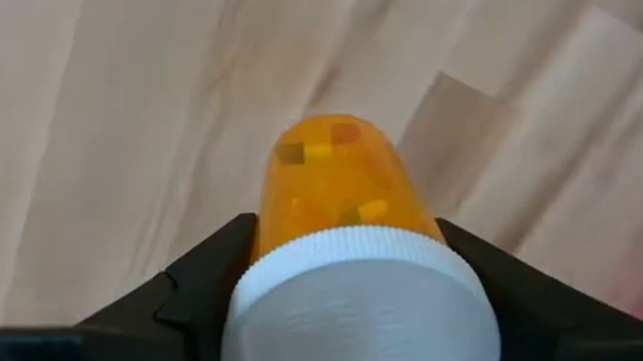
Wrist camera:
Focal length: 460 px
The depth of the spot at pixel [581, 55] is 19.0 cm.
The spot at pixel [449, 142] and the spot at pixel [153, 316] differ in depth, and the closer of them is the spot at pixel [153, 316].
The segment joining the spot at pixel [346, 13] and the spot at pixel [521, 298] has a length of 13.1 cm.
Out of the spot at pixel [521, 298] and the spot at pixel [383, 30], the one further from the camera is the spot at pixel [383, 30].
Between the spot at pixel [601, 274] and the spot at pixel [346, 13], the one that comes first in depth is the spot at pixel [346, 13].
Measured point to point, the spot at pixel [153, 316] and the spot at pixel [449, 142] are 16.5 cm apart.
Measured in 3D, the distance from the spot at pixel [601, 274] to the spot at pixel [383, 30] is 18.1 cm.
